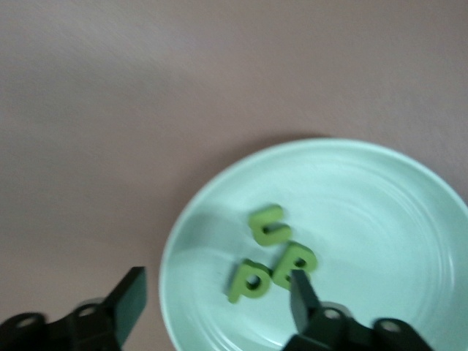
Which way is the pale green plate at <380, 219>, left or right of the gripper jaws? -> right
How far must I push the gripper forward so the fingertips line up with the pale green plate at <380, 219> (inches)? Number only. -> 0.7
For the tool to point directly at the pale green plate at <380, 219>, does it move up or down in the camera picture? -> up
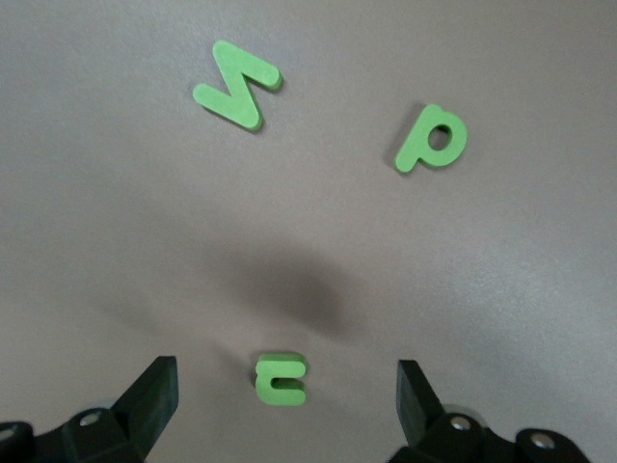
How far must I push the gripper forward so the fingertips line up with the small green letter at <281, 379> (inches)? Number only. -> 1.0
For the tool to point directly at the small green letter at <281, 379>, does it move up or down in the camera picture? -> down
